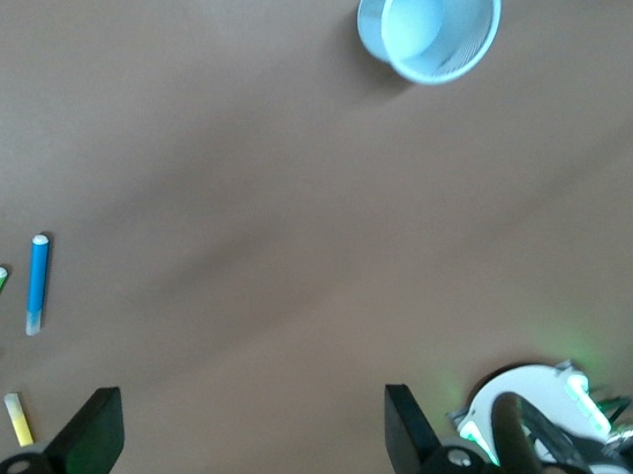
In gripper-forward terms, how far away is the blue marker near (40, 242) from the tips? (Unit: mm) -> The blue marker near (40, 242) is 319 millimeters ahead.
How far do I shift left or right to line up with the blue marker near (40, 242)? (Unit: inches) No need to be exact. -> From here, 10 inches to the left.
